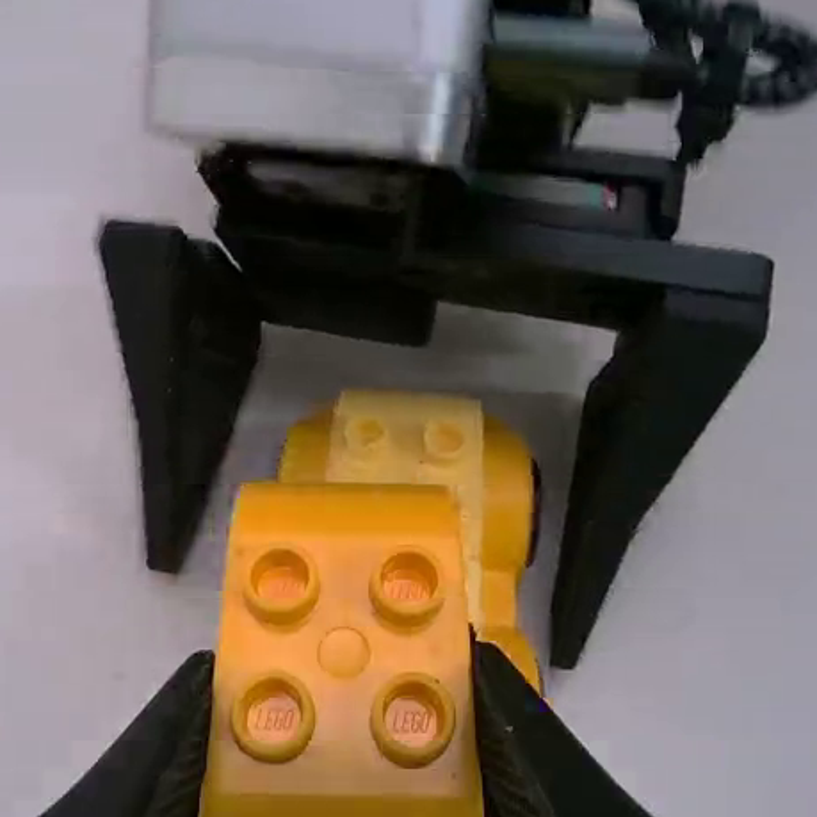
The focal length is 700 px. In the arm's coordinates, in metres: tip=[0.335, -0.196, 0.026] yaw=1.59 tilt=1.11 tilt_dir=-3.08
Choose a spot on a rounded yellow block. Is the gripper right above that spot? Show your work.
Rounded yellow block: pixel (344, 614)
Where the gripper would land: (344, 686)
Gap right in the image ≈ 0.001 m
Gap up in the image ≈ 0.005 m
Image right, in the arm's axes = (cos(yaw), sin(yaw)) = (cos(1.59), sin(1.59)) = (-0.019, 1.000)
Image up, in the arm's axes = (-sin(yaw), cos(yaw)) = (-1.000, -0.019)
Move = gap right × image right + gap up × image up = 0.001 × (-0.019, 1.000) + 0.005 × (-1.000, -0.019) = (-0.005, 0.001) m
Goal = tip + move = (0.335, -0.196) + (-0.005, 0.001) = (0.330, -0.195) m
Distance to move = √((-0.005)² + 0.001²) = 0.005 m
Lined up (within 0.02 m)? 0.005 < 0.02, so yes
